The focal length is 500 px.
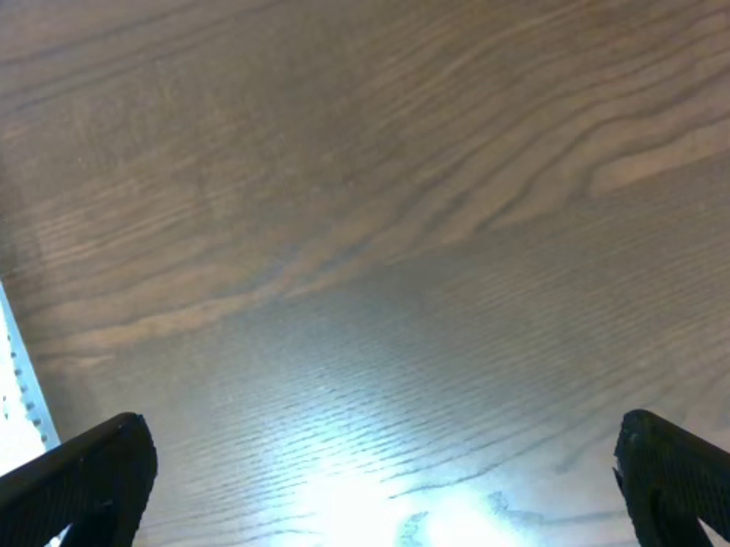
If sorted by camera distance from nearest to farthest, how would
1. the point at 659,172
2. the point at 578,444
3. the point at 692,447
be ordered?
the point at 692,447 → the point at 659,172 → the point at 578,444

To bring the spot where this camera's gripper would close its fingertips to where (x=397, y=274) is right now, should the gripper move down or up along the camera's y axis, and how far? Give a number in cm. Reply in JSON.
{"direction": "up", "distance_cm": 3.4}

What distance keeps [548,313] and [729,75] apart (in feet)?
0.628

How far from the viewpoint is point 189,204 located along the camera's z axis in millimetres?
361

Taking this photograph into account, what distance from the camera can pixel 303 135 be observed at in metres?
0.346

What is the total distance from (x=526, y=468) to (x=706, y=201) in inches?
8.59

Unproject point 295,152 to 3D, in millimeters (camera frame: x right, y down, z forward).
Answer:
(-48, -85, 348)

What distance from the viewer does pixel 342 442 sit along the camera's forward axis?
362 mm

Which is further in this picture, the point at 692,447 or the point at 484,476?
the point at 484,476

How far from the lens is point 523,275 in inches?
13.22

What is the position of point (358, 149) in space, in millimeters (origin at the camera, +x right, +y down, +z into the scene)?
(-4, -86, 342)

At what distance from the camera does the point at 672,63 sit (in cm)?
31.2

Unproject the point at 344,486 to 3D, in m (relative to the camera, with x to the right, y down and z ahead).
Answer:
(-0.015, 0.158, 0.365)

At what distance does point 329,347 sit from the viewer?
35.7cm

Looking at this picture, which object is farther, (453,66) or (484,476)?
(484,476)

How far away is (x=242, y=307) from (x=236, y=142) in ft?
0.390

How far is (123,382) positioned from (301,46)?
0.923ft

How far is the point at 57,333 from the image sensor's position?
383 millimetres

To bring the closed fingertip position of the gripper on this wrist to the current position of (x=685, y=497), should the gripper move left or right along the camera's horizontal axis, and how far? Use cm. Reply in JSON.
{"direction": "right", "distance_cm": 4.7}

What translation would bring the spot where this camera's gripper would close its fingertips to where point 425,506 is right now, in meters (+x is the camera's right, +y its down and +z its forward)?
(0.042, 0.136, 0.264)

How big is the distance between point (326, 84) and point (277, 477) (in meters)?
0.289

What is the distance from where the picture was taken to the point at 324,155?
0.345 metres

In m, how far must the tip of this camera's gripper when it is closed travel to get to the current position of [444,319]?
0.256

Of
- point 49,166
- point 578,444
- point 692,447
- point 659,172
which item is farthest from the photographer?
point 49,166

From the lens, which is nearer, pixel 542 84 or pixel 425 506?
pixel 542 84

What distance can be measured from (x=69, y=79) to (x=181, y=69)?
0.087 m

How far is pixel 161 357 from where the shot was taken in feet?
1.228
